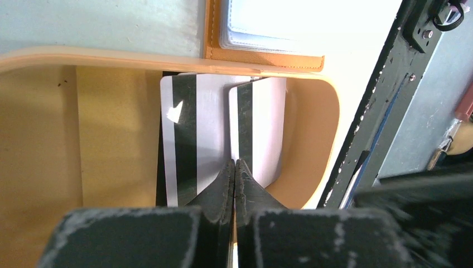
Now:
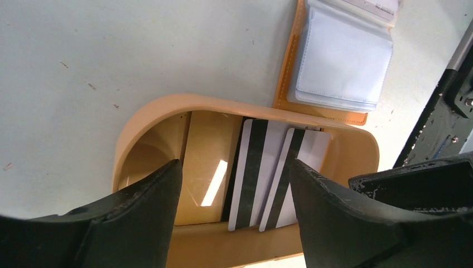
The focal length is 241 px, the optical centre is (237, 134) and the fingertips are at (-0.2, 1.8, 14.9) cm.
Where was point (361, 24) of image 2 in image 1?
out of view
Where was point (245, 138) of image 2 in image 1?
[166, 103]
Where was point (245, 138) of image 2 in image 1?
[166, 102]
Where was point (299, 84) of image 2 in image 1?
[232, 21]
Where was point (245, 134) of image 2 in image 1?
[165, 98]
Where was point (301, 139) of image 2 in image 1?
[250, 95]
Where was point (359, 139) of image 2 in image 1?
[318, 88]
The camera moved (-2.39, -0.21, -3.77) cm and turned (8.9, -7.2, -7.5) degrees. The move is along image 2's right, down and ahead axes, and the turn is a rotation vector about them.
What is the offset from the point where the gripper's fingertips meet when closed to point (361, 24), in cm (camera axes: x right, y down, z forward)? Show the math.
Match in image 1: out of view, so can't triangulate
Depth by eye ≈ 18.1 cm
Right of the camera ≈ 9.4 cm
Down from the camera ≈ -8.4 cm
From the fingertips = (right, down, depth) − fingertips = (9.4, -8.4, 18.1) − (-0.2, 1.8, 14.9) = (9.6, -10.2, 3.2) cm
Is that point where the fingertips would close? no
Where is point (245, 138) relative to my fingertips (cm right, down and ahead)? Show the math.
Match in image 1: (166, 103)
Lens distortion: small
With the camera's turn undone = (166, 103) rotated by (-8.9, 7.2, 7.5) degrees = (200, 134)
Disparity in x = 200 − 245 = -45 px
Pixels from centre = 200 − 237 = -37 px
Depth = (focal length × move right − pixels from centre × move ahead) ÷ disparity = (241 × (-2.39) − (-37) × (-3.77)) ÷ (-45) = (-575.99 − 139.49) ÷ (-45) = -715.48 ÷ (-45) = 15.9 cm
Right of the camera = (x − centre x) × depth ÷ focal length = (245 − 237) × 15.9 ÷ 241 = 0.5 cm
Down from the camera = (y − centre y) × depth ÷ focal length = (138 − 134) × 15.9 ÷ 241 = 0.3 cm
From the fingertips = (right, down, depth) − fingertips = (0.5, 0.3, 15.9) − (-0.2, 1.8, 14.9) = (0.7, -1.5, 1.0) cm
Is that point where the fingertips would close? no
